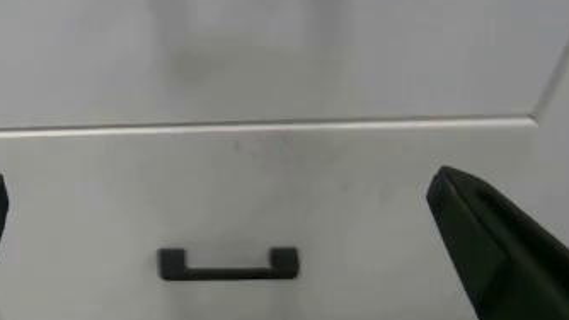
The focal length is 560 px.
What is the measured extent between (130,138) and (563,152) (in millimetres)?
263

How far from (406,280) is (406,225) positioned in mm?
54

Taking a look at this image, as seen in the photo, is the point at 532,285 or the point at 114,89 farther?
the point at 114,89

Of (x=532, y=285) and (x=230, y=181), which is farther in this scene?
(x=230, y=181)

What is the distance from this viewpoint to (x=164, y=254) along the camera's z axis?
14.44 inches

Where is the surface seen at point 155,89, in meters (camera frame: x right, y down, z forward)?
(-0.071, -0.039, 0.301)

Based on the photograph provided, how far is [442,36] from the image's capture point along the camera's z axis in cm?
31.5

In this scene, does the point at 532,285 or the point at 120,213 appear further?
the point at 120,213

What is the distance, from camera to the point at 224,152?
33.2 centimetres

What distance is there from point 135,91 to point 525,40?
0.208 meters

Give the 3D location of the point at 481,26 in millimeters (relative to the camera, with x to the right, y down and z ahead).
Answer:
(98, -67, 316)

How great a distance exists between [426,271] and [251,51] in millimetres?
216

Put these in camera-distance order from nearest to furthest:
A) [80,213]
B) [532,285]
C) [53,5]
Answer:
1. [532,285]
2. [53,5]
3. [80,213]

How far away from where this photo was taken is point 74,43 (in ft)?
0.910

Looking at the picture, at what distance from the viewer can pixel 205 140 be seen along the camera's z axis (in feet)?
1.066

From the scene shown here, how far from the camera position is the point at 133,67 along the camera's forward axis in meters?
0.292

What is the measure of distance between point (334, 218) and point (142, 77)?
15.8 cm

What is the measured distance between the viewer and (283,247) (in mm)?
384

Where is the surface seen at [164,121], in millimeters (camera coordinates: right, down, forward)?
(-69, -22, 313)

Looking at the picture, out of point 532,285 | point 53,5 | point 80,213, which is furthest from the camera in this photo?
point 80,213

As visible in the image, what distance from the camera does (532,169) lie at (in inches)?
14.91

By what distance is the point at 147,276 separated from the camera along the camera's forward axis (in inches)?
15.02

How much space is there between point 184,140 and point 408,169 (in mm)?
139
